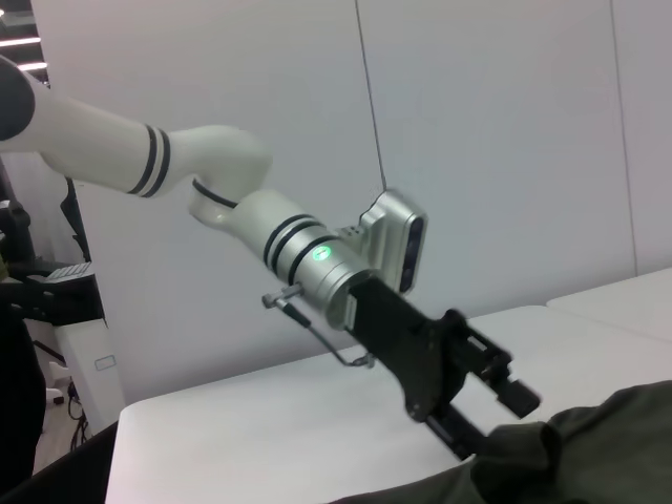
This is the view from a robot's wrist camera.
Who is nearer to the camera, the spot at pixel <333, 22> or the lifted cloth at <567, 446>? The lifted cloth at <567, 446>.
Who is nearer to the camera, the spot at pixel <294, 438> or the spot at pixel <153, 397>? The spot at pixel <294, 438>.
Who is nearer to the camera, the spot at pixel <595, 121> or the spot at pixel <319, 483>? The spot at pixel <319, 483>.
